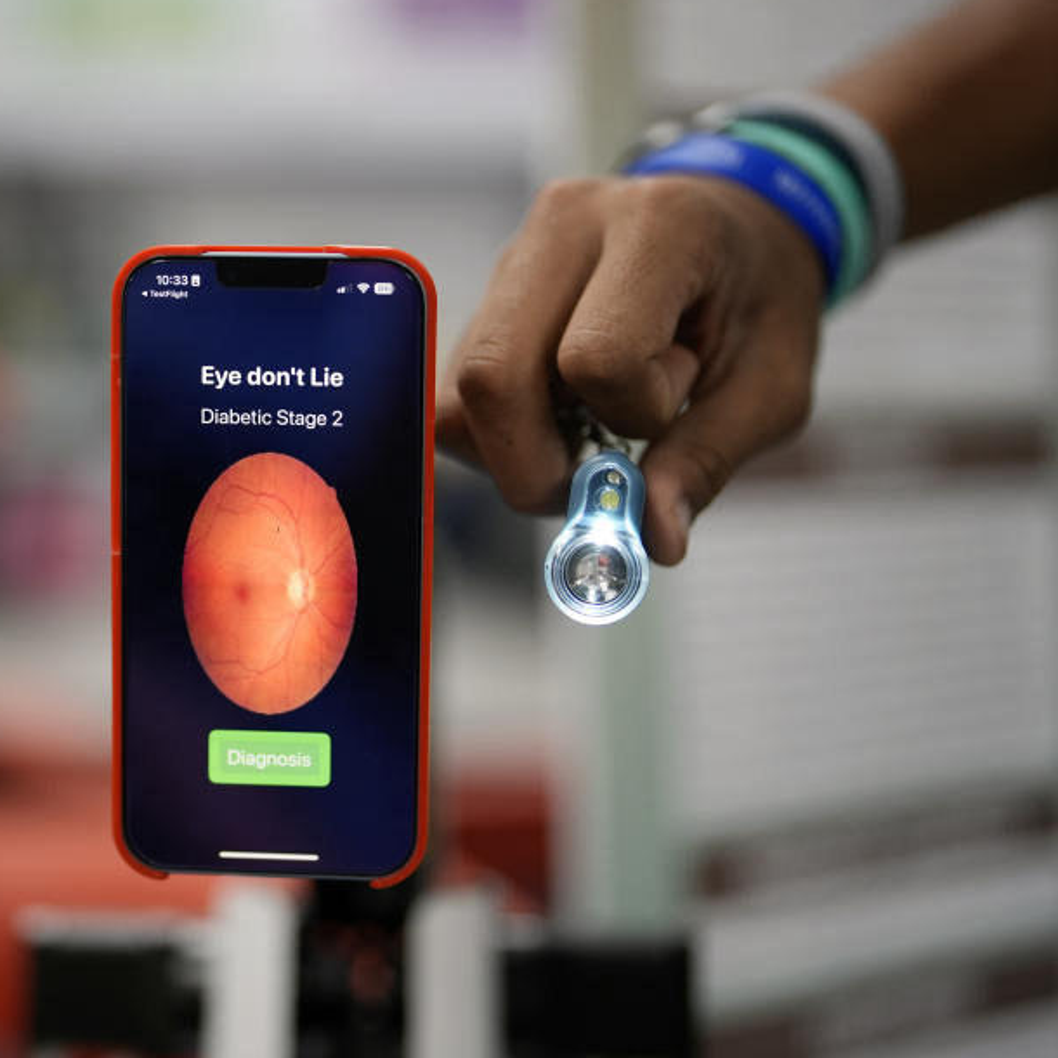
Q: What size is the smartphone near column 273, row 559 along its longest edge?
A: about 15.1 cm
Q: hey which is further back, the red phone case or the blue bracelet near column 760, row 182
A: the blue bracelet
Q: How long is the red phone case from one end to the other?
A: about 15.9 cm
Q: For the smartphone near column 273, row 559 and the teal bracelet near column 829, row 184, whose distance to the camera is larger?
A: the teal bracelet
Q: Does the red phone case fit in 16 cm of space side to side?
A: yes
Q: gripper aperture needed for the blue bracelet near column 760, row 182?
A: about 1.3 cm
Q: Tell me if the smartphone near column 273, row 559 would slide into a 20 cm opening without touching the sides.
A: yes
